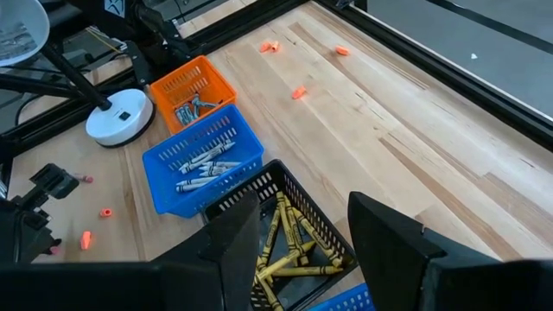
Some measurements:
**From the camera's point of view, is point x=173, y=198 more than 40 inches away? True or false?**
False

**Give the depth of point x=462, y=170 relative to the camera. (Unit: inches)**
13.4 inches

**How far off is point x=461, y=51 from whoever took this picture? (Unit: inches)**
63.5 inches

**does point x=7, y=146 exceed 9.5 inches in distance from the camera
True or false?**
True

